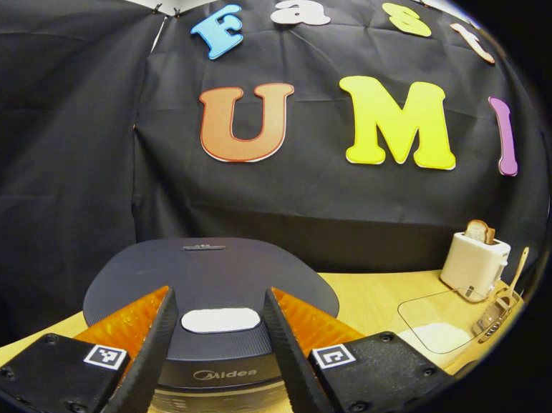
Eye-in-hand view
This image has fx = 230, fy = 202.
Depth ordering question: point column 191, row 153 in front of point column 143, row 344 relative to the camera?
No
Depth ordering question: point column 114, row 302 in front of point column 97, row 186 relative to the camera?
Yes
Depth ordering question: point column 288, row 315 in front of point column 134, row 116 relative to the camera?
Yes
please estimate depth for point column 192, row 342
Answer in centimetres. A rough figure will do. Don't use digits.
Eleven centimetres
